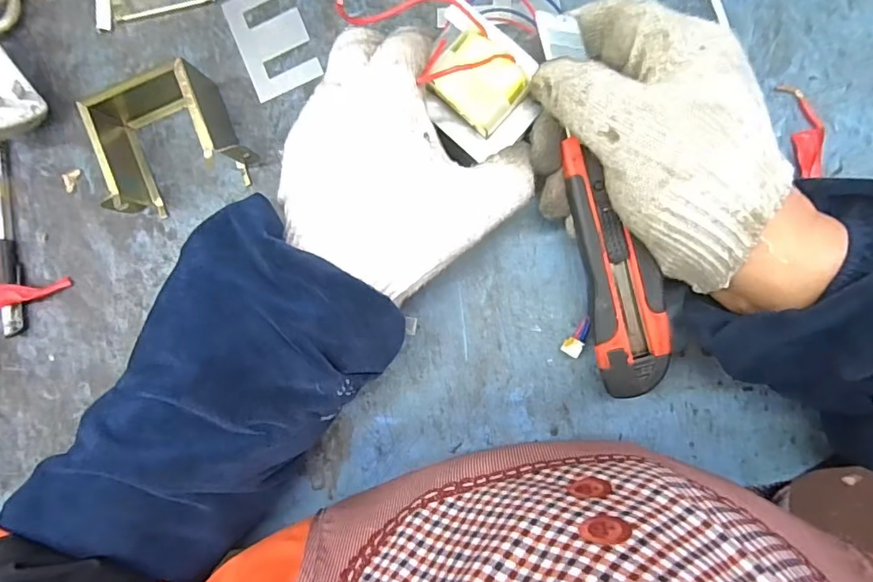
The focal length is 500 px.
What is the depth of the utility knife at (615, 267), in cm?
26.7
